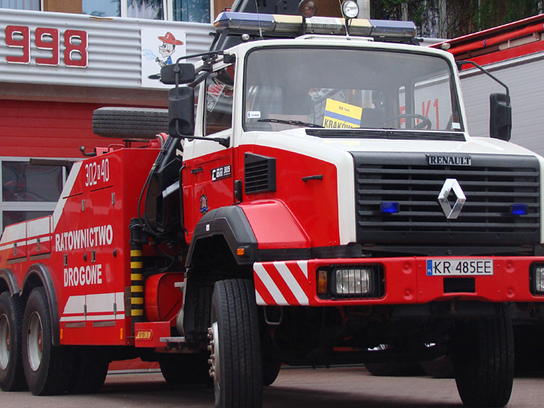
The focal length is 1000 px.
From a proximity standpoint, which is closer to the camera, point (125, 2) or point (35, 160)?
point (35, 160)

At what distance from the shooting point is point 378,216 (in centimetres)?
698

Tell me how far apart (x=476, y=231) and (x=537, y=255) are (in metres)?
0.62

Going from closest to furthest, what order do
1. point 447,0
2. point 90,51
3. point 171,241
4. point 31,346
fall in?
point 171,241
point 31,346
point 90,51
point 447,0

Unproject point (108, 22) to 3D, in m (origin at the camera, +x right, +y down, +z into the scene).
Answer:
(-2.52, -2.81, 15.45)

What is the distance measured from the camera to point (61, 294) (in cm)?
1079

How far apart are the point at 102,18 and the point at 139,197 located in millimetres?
6654

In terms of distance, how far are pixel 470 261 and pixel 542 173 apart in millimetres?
1048

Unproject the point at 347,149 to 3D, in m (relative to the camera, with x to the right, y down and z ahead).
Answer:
(0.54, -0.38, 7.08)

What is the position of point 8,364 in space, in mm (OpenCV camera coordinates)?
(-3142, 1911, 12022)

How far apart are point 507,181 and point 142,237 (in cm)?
365

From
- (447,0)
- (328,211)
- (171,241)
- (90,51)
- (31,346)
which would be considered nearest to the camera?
(328,211)

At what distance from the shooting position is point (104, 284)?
983 centimetres

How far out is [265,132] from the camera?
308 inches

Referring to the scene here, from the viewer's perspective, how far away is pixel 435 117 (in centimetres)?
824

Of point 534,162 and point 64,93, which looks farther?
point 64,93

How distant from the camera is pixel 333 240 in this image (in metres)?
7.04

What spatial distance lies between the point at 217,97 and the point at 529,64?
409cm

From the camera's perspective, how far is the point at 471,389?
835cm

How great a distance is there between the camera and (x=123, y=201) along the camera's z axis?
9518mm

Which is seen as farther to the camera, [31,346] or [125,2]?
[125,2]

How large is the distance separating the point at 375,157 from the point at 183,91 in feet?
6.04

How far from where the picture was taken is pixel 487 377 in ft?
26.9
